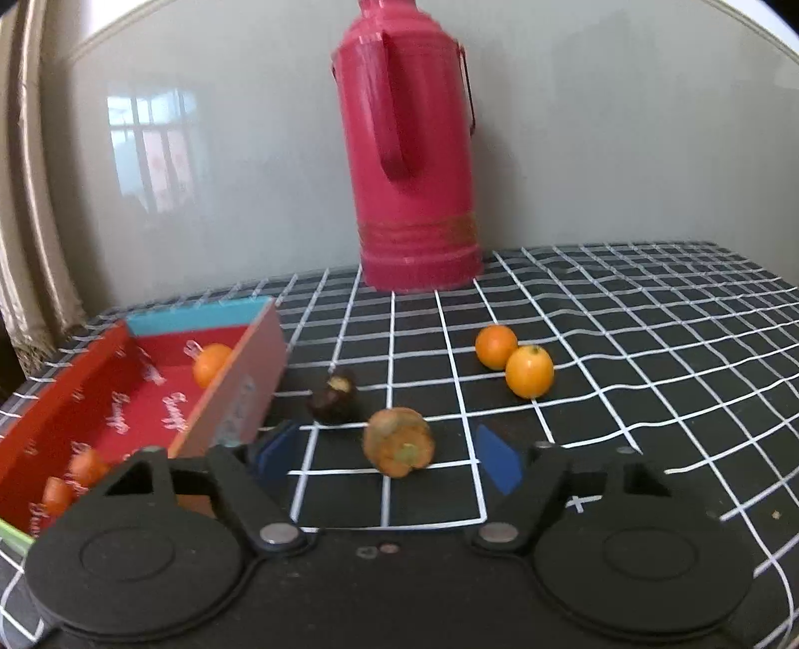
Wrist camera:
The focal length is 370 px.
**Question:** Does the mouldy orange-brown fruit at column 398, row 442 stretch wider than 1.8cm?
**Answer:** Yes

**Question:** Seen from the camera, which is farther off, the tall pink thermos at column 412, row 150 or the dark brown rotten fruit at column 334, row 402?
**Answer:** tall pink thermos

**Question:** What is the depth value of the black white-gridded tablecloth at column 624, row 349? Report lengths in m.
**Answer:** 0.253

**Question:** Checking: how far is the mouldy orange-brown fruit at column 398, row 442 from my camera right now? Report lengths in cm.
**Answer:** 17.5

